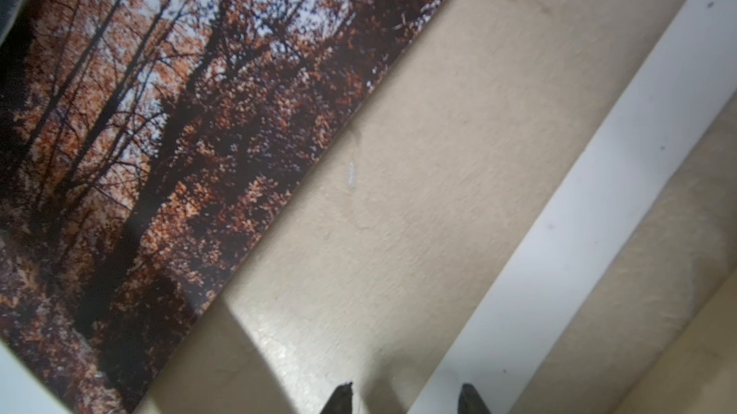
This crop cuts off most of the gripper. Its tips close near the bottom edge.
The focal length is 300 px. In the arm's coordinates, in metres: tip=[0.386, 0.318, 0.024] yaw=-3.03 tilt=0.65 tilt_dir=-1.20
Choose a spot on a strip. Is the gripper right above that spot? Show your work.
Strip: at (734, 15)
Where the gripper would land: (406, 396)
Offset right in the image ≈ 0.110 m
Offset up in the image ≈ 0.116 m
Image right, in the arm's axes = (cos(yaw), sin(yaw)) = (cos(-3.03), sin(-3.03)) = (-0.994, -0.111)
Image up, in the arm's axes = (-sin(yaw), cos(yaw)) = (0.111, -0.994)
Move = offset right × image right + offset up × image up = 0.110 × (-0.994, -0.111) + 0.116 × (0.111, -0.994) = (-0.096, -0.128) m
Goal = tip + move = (0.386, 0.318) + (-0.096, -0.128) = (0.290, 0.190) m
Distance to move = √((-0.096)² + (-0.128)²) = 0.160 m
Lined up (within 0.02 m)? 0.160 ≥ 0.02, so no
